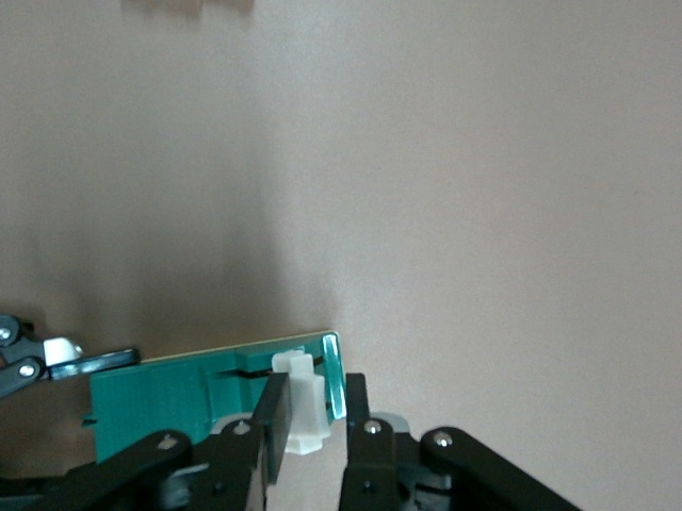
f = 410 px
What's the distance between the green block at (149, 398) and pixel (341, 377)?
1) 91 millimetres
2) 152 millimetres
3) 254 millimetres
1
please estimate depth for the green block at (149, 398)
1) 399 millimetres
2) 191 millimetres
2
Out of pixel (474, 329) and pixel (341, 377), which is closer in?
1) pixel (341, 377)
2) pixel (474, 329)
1
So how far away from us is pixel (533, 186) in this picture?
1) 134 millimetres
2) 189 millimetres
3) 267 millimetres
3
